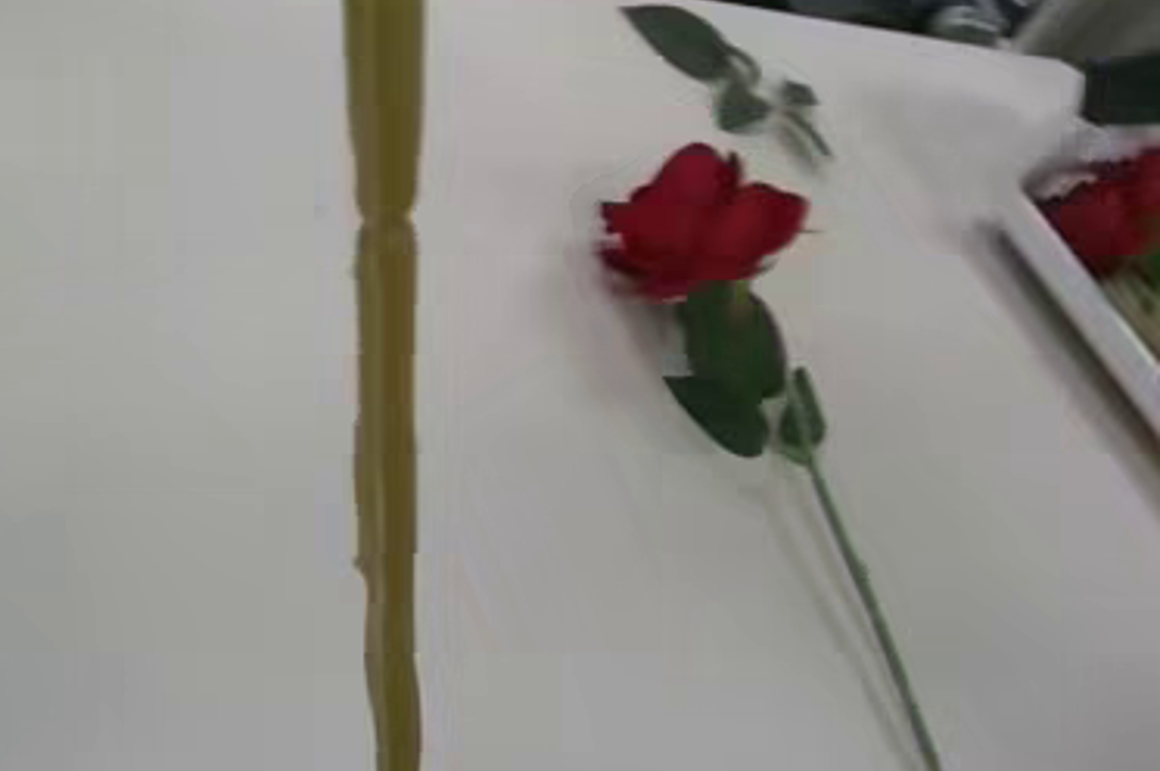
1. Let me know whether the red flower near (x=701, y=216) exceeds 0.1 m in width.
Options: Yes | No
No
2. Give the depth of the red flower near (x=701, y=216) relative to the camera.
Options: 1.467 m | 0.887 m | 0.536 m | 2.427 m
0.536 m
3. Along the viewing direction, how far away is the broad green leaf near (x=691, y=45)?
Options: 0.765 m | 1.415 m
0.765 m
